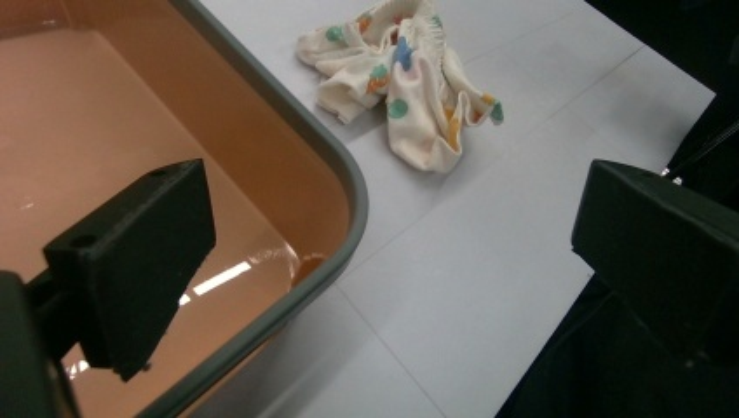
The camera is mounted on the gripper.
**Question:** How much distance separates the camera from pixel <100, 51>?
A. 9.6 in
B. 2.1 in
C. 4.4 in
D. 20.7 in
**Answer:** A.

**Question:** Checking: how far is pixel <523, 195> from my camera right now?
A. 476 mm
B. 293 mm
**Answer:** B.

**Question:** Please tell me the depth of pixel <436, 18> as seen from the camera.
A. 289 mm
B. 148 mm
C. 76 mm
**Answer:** A.

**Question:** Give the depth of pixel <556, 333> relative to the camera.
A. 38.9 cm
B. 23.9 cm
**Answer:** B.

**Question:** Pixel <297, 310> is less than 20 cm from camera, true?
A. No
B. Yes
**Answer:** B.

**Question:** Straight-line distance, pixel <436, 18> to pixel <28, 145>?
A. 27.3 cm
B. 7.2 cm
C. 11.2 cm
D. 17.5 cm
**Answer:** A.

